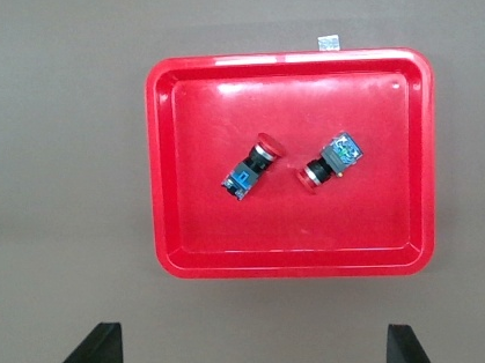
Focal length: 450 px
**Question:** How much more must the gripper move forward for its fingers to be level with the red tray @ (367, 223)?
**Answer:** I'd say 386 mm.

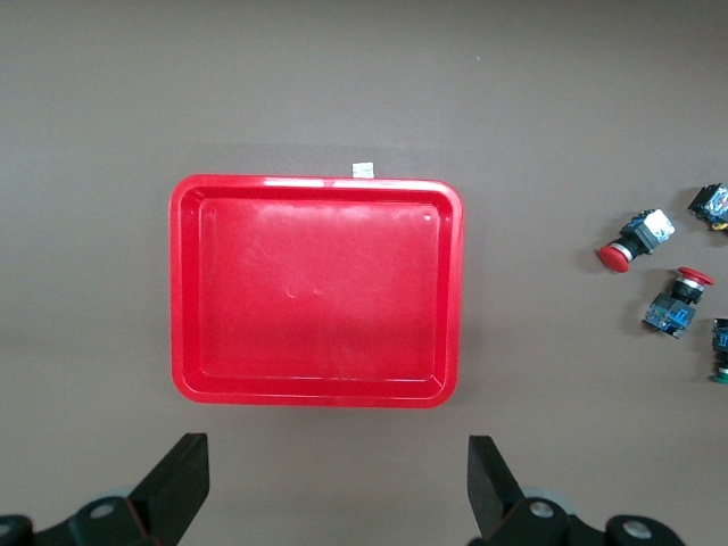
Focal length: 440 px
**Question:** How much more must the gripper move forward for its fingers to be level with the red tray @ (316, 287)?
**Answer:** I'd say 368 mm.

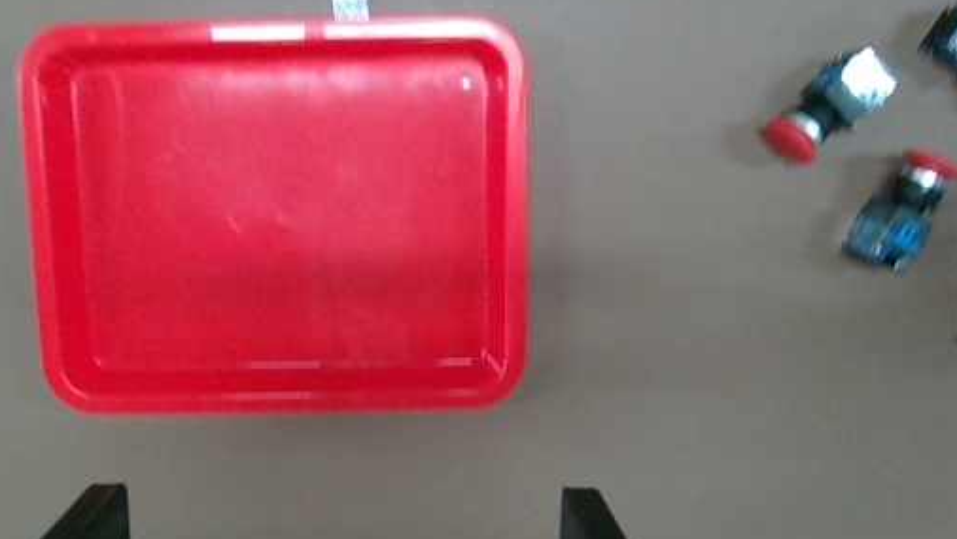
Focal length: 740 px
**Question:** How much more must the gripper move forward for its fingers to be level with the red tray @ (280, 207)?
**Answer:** I'd say 355 mm.

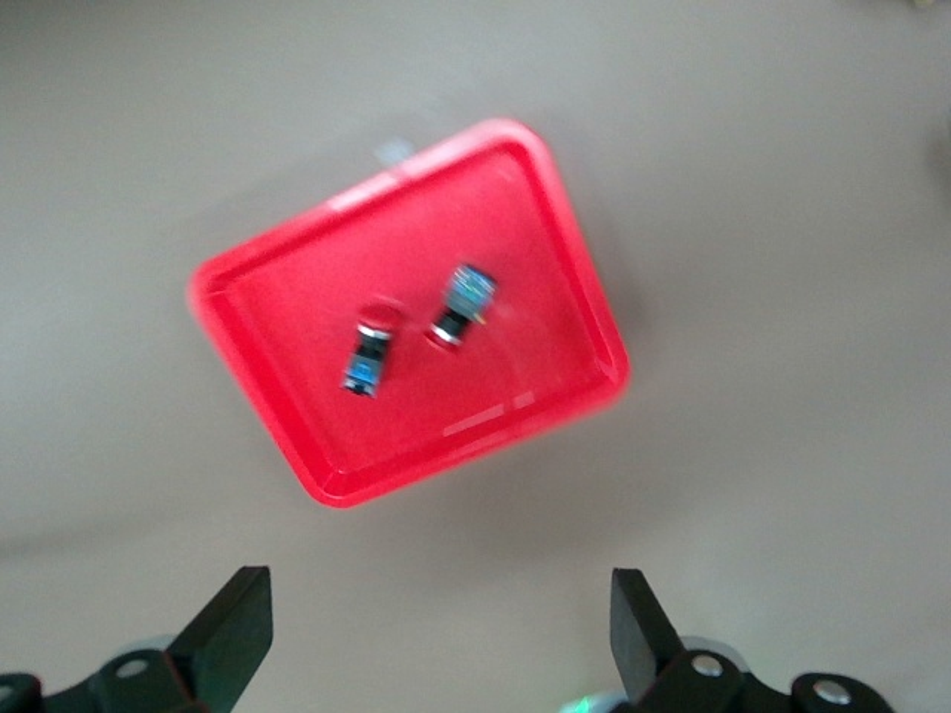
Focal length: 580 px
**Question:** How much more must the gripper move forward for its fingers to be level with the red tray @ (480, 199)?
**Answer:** I'd say 352 mm.

